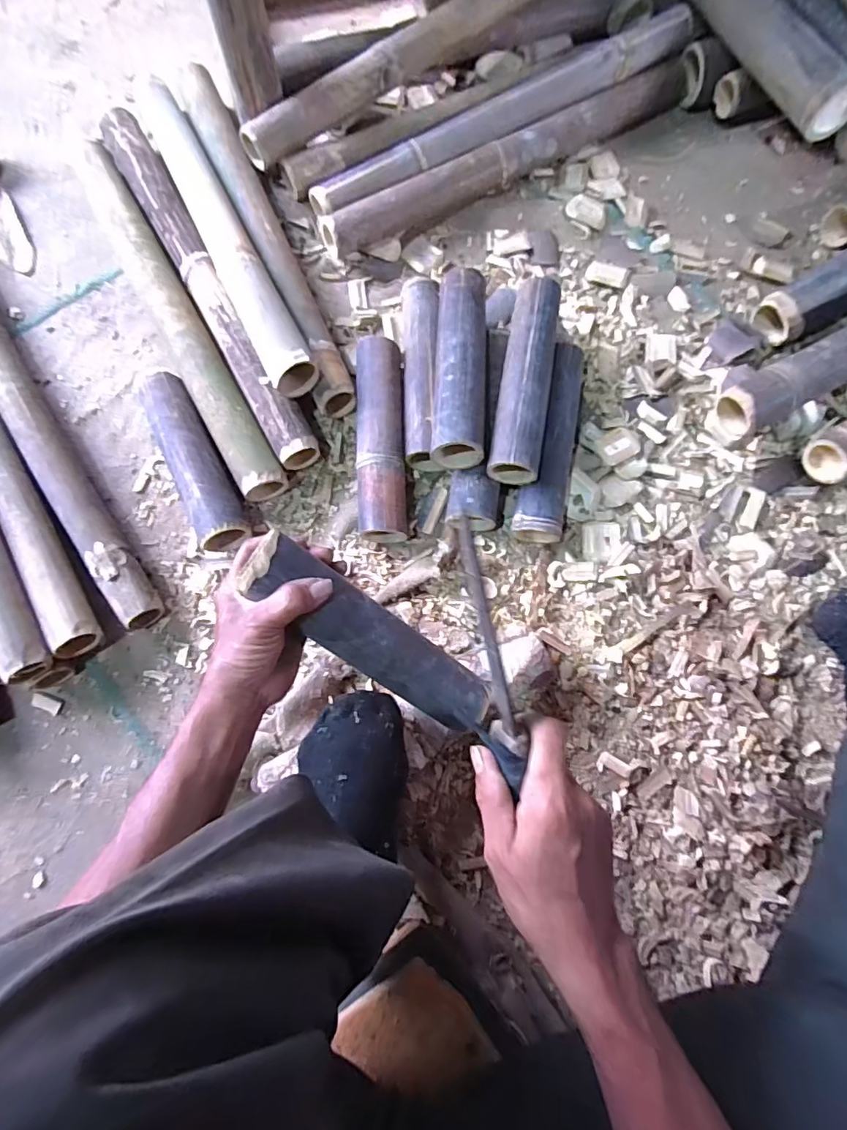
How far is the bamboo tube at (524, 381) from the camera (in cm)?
62.1
